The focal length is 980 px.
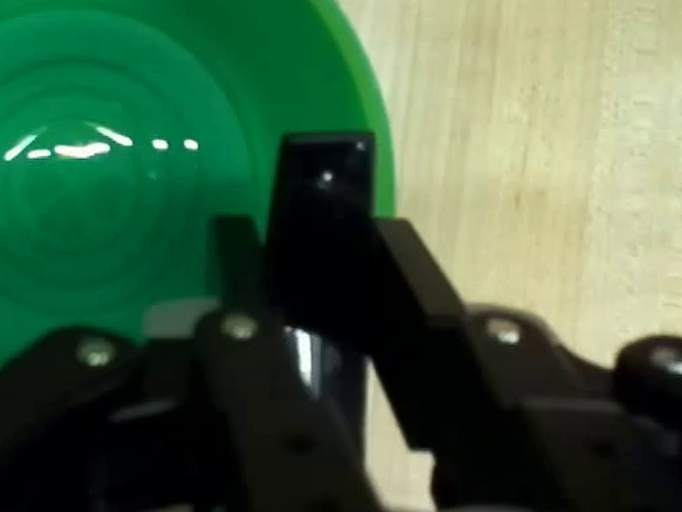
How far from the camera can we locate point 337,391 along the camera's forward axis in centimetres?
16.6

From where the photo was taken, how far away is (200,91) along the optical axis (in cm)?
20.6

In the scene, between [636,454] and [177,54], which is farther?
[177,54]

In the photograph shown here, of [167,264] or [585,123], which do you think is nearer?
[167,264]

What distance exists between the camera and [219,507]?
105 mm

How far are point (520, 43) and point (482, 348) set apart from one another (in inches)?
5.45

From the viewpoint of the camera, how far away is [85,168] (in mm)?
206

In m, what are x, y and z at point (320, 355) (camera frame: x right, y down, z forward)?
(-0.004, 0.016, 0.164)

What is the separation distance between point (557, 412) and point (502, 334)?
0.025 m

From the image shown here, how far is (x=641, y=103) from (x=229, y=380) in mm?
178

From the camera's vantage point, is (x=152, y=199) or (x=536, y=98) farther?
(x=536, y=98)

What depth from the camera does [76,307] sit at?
20.7 cm

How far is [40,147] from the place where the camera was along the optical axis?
0.663 feet

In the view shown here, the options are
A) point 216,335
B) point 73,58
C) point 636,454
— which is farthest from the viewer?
point 73,58

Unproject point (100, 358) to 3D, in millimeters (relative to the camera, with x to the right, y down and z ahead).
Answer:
(-28, 12, 114)

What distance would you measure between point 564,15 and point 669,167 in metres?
0.046

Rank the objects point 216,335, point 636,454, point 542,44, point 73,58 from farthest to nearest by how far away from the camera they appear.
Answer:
point 542,44 → point 73,58 → point 216,335 → point 636,454

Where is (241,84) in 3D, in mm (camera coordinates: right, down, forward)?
(-21, -36, 204)

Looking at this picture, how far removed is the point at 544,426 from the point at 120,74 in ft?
0.428

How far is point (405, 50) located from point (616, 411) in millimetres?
148

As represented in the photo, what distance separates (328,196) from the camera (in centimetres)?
16.0

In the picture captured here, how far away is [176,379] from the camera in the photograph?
122mm

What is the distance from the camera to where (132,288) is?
0.689ft
